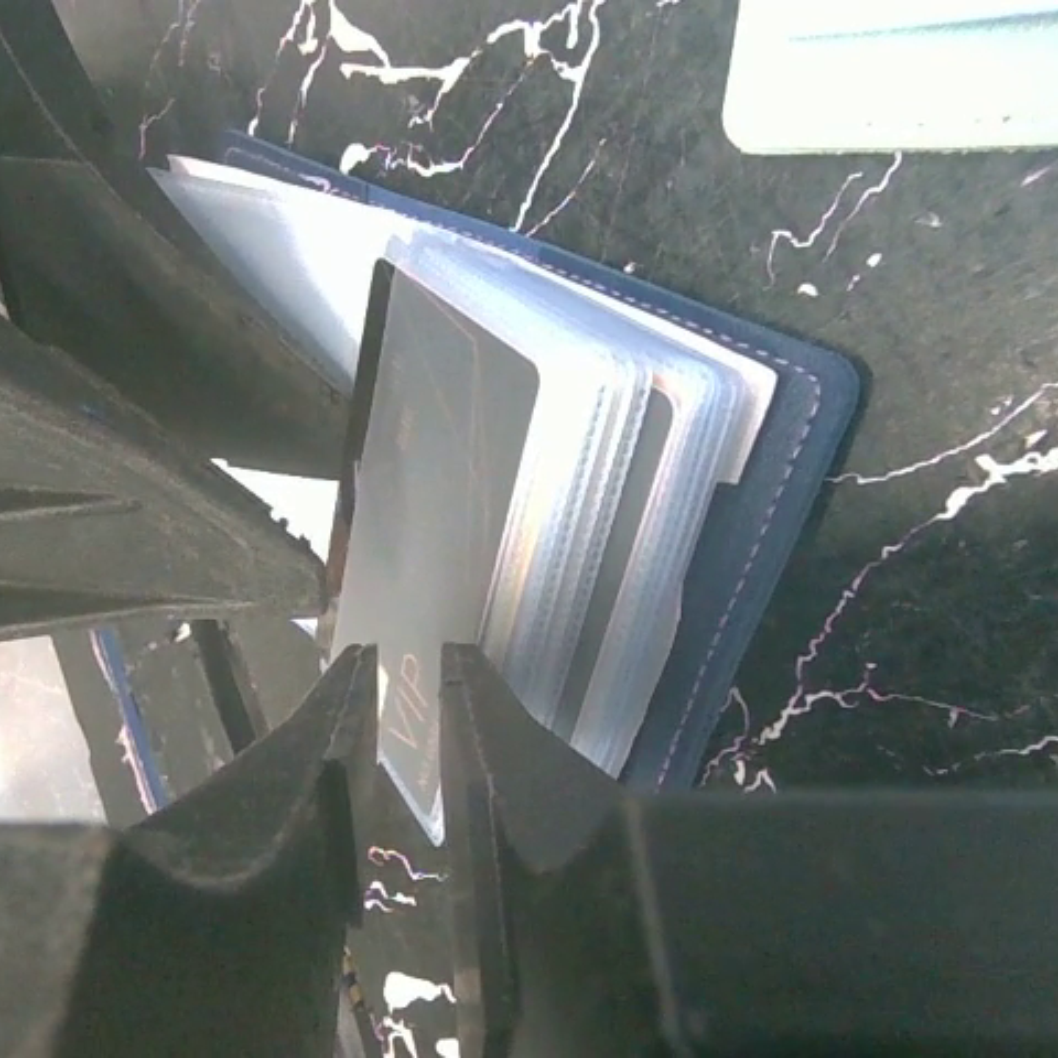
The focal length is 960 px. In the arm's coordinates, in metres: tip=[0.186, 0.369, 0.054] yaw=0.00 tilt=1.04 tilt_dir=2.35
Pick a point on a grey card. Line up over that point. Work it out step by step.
Grey card: at (441, 384)
Where the gripper would land: (541, 605)
Offset right in the image: about 0.001 m
Offset up in the image: about 0.041 m
Image right, in the arm's axes = (cos(yaw), sin(yaw)) = (cos(0.00), sin(0.00)) = (1.000, 0.000)
Image up, in the arm's axes = (-sin(yaw), cos(yaw)) = (0.000, 1.000)
Move = offset right * image right + offset up * image up = 0.001 * (1.000, 0.000) + 0.041 * (0.000, 1.000) = (0.001, 0.041) m
Goal = tip + move = (0.186, 0.369) + (0.001, 0.041) = (0.187, 0.410) m
Distance to move = sqrt(0.001^2 + 0.041^2) = 0.041 m
Lined up already (within 0.02 m)? 0.041 >= 0.02, so no
